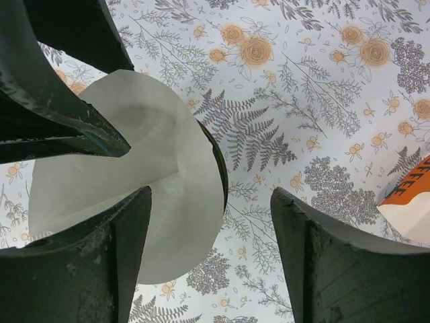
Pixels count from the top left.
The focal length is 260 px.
[INFO] the white-and-orange pack @ (411, 208) offset from the jaw tips along pointing direction (mm): 91
[INFO] the white-and-orange pack @ (411, 208) sideways distance from gripper (mm; count right as positive): 271
